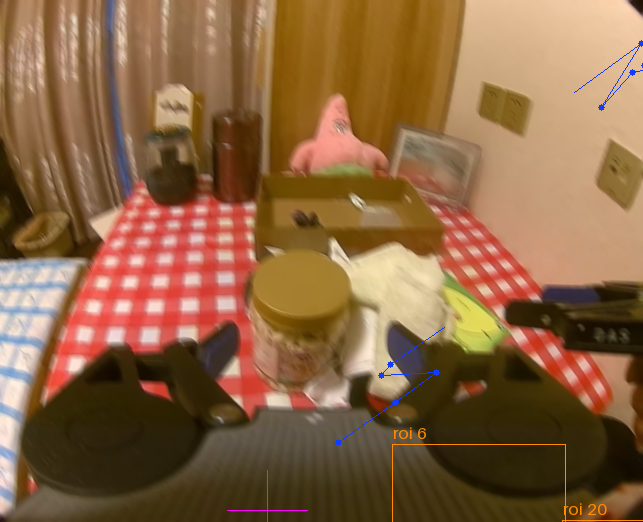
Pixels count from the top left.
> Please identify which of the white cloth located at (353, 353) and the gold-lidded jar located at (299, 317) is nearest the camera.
the gold-lidded jar
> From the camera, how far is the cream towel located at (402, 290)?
about 285 mm
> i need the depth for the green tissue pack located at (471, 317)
about 308 mm
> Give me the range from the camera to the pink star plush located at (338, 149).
about 623 mm
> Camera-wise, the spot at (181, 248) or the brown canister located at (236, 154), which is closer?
the spot at (181, 248)
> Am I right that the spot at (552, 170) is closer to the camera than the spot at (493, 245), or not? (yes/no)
yes
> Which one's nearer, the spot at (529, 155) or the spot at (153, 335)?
the spot at (153, 335)
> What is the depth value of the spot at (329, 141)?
about 634 mm
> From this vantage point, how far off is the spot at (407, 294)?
about 278 mm
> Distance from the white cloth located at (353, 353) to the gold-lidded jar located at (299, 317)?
about 100 mm
